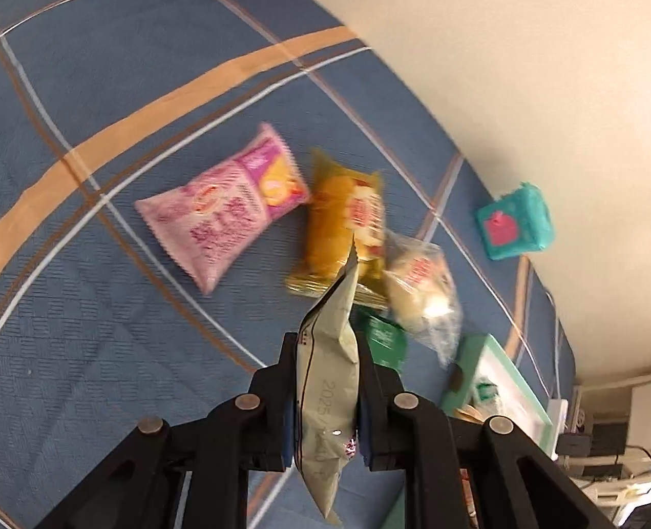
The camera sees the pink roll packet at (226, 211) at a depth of 16.2 centimetres.
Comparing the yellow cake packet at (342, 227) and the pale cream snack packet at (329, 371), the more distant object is the yellow cake packet.
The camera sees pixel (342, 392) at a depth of 8.4 centimetres.
